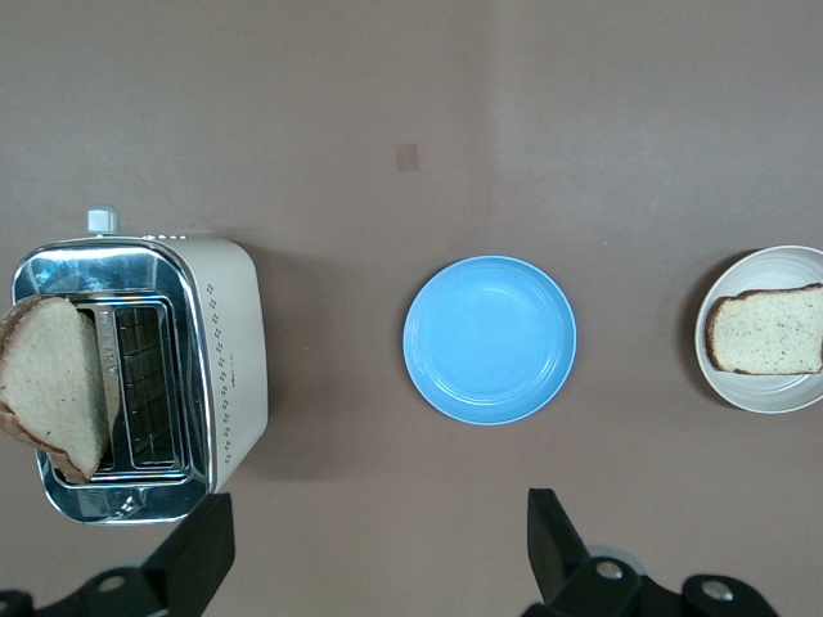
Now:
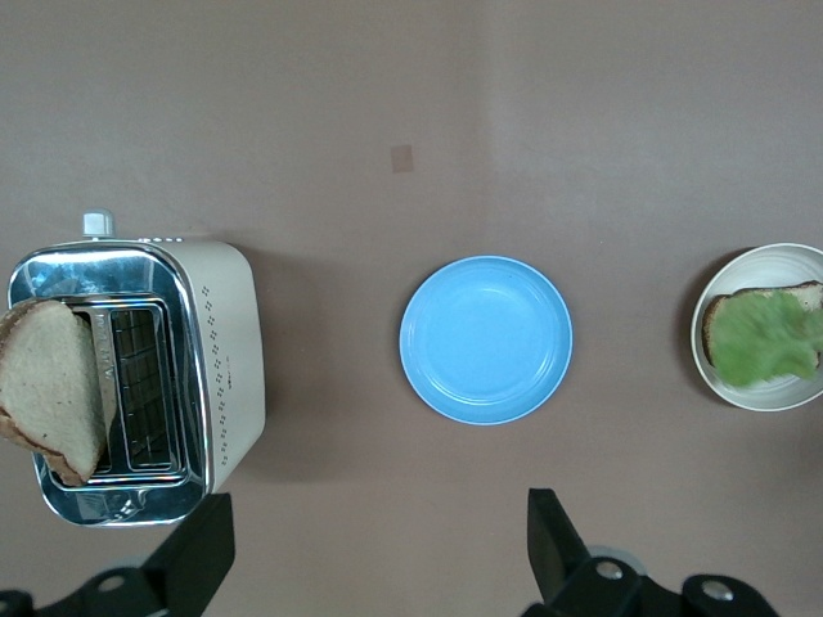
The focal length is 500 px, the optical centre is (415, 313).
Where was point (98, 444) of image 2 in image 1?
[101, 441]
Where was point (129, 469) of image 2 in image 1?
[132, 467]
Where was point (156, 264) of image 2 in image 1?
[160, 261]
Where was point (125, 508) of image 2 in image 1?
[126, 505]
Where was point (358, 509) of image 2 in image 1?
[359, 508]
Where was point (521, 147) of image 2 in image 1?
[526, 146]
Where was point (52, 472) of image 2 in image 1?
[55, 469]
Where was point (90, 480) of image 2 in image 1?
[93, 477]
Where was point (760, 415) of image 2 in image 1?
[764, 417]
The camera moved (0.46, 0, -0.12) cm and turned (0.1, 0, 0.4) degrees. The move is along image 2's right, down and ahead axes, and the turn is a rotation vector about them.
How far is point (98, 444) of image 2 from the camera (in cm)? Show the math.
Match in image 1: (101, 441)
Lens distortion: small
With the camera's turn undone = (101, 441) rotated by (-0.1, 0, -0.4) degrees = (102, 444)
Disparity in x = 102 - 98 = 4 px, too small to triangulate
Depth ≈ 42.5 cm
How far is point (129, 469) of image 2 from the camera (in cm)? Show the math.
Match in image 1: (132, 467)
Lens distortion: small
With the camera's turn undone = (132, 467) rotated by (-0.1, 0, -0.4) degrees = (133, 470)
Disparity in x = 133 - 129 = 4 px, too small to triangulate
Depth ≈ 42.7 cm
